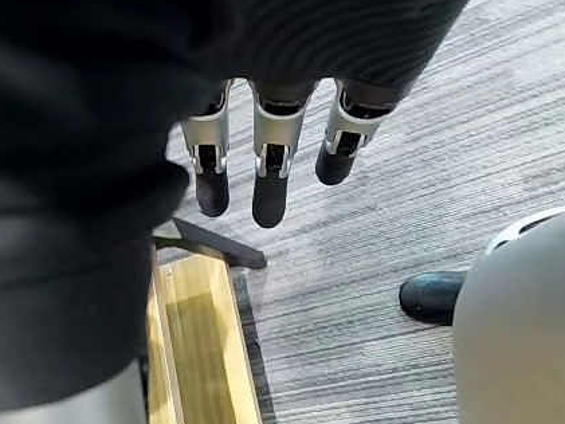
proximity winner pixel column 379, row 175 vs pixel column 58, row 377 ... pixel column 58, row 377
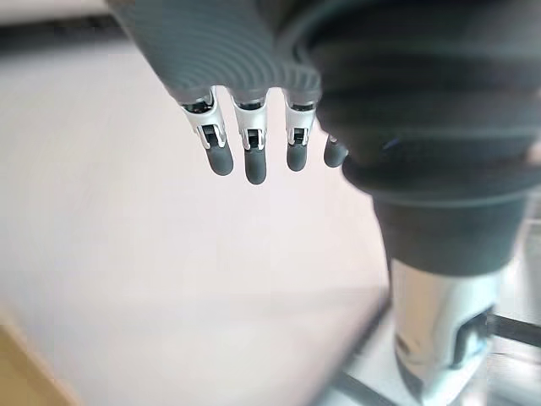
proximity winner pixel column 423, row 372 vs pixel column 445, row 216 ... pixel column 445, row 216
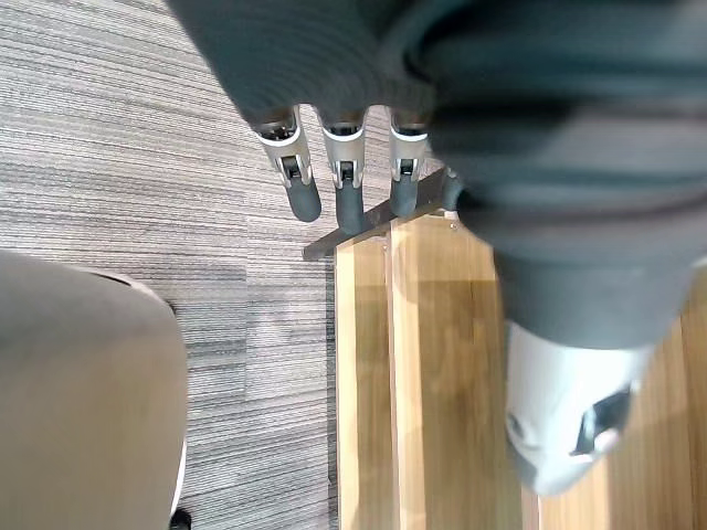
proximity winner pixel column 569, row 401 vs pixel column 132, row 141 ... pixel column 569, row 401
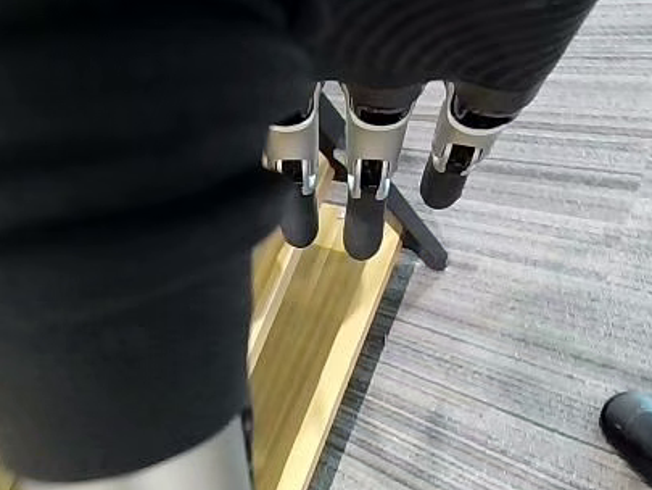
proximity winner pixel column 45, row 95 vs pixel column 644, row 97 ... pixel column 45, row 95
